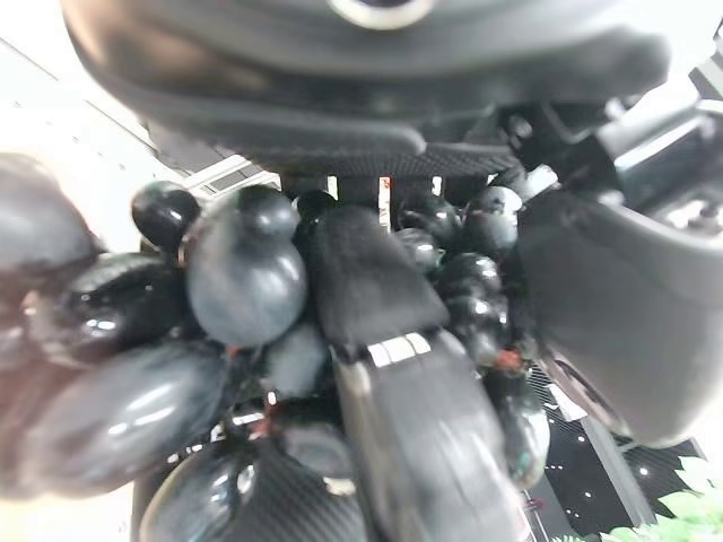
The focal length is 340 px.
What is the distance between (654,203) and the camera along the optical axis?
6.2 cm

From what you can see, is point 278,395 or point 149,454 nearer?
point 149,454

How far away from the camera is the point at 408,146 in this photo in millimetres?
64

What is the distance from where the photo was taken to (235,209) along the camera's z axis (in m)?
0.074

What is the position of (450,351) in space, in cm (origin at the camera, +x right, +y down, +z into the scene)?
(1.5, 1.4, 7.0)

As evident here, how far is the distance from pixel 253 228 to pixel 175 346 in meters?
0.028

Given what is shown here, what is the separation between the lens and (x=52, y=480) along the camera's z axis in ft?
0.184

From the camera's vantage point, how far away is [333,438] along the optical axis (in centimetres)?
7.3

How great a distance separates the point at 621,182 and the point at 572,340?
0.116 feet

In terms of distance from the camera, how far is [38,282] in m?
0.066

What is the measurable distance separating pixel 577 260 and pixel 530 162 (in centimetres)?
2.3

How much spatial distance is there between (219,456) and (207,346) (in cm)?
3.6

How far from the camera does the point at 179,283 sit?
70 millimetres

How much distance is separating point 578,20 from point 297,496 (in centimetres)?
10.9

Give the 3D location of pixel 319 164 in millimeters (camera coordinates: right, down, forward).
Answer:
(-14, -28, 81)

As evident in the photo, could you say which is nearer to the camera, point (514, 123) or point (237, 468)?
point (514, 123)

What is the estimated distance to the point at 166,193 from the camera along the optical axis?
0.268 ft

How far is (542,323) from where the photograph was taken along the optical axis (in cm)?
8.5

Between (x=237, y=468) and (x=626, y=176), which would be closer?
(x=626, y=176)

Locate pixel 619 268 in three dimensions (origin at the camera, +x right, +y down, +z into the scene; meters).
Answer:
(0.046, -0.003, 0.065)

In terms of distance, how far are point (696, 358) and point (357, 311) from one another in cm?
6.4
